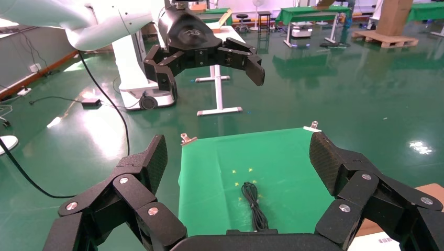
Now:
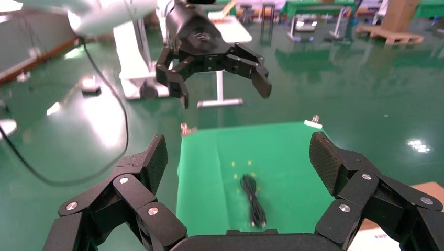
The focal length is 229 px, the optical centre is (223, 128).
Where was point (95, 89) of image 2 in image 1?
[94, 101]
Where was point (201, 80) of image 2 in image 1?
[200, 90]
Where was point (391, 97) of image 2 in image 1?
[389, 99]
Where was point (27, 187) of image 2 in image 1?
[28, 201]
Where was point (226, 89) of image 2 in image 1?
[226, 97]
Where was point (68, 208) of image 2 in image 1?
on the gripper
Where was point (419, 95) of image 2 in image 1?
[417, 97]
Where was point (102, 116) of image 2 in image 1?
[103, 128]
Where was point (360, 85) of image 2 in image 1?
[358, 89]
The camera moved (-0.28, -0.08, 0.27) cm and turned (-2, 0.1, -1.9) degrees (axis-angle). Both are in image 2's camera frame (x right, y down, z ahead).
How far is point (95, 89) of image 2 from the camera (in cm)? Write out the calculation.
In image 1: (94, 101)
Lens distortion: small
With the camera's turn undone = (94, 101) rotated by (2, -0.1, 1.9) degrees = (94, 89)
Parallax in x = 94 - 95 = -1 px, too small to triangulate
Estimated depth: about 139.1 cm
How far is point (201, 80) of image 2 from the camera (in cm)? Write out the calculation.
In image 1: (200, 90)
Lens distortion: small
With the camera's turn undone = (200, 90) rotated by (2, -0.1, 1.9) degrees = (201, 81)
Parallax in y = 81 - 80 = 1 px, too small to triangulate
Estimated depth: about 156.3 cm
